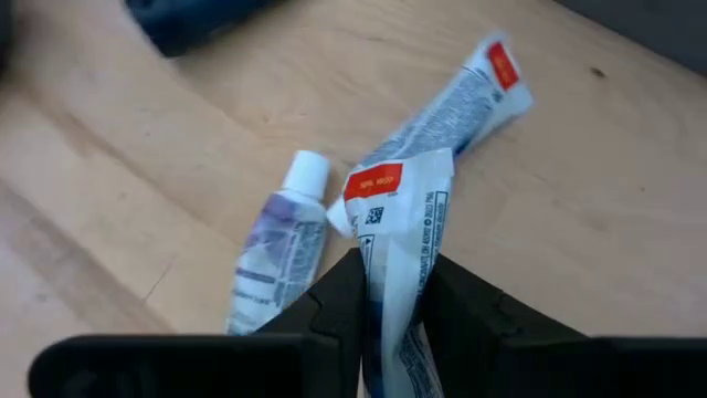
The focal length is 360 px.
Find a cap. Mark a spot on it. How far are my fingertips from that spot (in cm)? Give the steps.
Where the fingertips would meet: at (389, 262), depth ≈ 10.9 cm
Cap: at (305, 178), depth ≈ 15.7 cm
Ahead = object depth − fingertip depth = 15.7 − 10.9 = 4.8 cm
Right of the fingertips ≈ -3.2 cm
Down from the fingertips ≈ -2.8 cm
Distance = √(ahead² + right² + down²) = √(4.8² + (-3.2)² + (-2.8)²) = 6.4 cm
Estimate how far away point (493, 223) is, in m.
0.154
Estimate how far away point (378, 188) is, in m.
0.095
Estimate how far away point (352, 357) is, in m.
0.073
